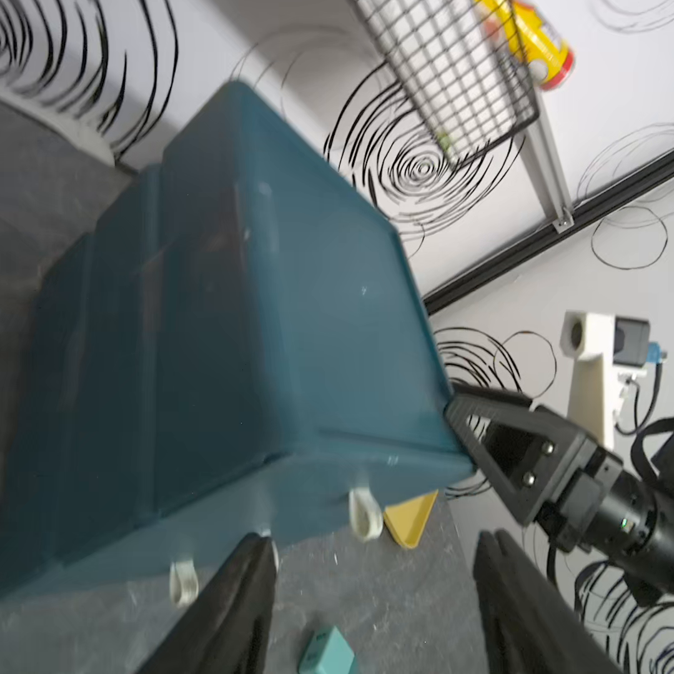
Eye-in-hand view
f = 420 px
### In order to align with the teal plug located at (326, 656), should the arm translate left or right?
left

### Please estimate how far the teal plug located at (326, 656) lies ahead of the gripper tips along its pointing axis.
13.1 cm

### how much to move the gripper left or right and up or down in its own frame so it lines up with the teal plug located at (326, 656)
left 4.0 cm, then down 31.6 cm

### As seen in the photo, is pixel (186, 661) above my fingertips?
no

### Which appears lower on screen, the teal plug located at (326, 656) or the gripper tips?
the teal plug located at (326, 656)

